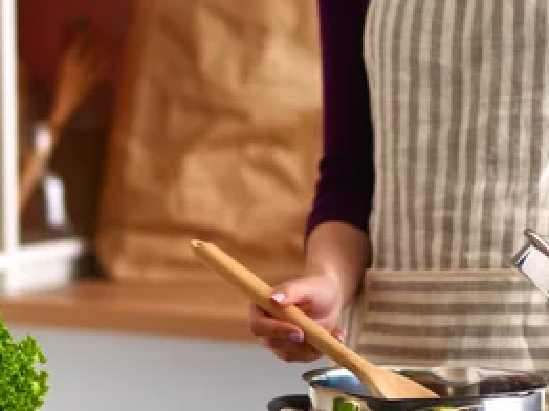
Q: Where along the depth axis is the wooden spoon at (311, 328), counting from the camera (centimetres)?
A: 229.4
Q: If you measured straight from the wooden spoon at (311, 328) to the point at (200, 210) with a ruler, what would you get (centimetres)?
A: 189.9
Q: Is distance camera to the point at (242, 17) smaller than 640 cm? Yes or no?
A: yes
